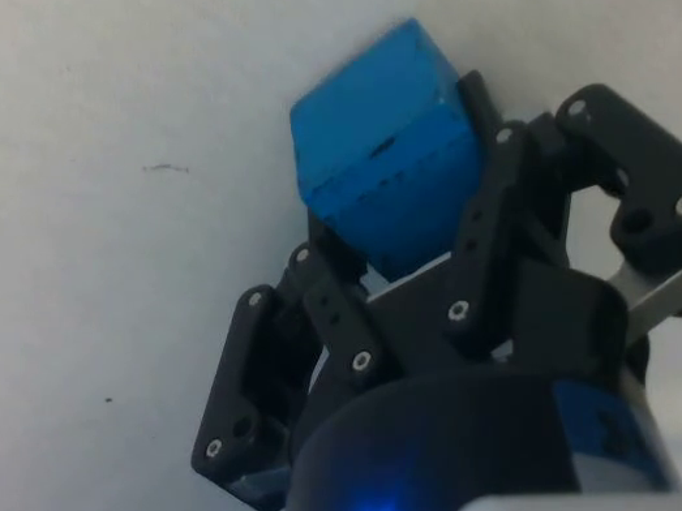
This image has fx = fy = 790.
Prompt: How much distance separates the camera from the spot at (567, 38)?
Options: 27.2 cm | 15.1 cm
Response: 27.2 cm

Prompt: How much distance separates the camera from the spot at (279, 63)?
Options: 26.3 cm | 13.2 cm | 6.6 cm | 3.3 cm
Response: 26.3 cm

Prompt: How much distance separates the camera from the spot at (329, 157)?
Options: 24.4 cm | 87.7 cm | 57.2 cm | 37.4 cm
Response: 24.4 cm

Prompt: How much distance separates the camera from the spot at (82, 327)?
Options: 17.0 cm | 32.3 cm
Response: 32.3 cm

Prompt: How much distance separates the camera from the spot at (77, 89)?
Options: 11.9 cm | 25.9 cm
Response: 25.9 cm

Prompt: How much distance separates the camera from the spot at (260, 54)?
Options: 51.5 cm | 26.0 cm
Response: 26.0 cm

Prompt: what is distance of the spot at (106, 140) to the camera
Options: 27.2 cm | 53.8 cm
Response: 27.2 cm

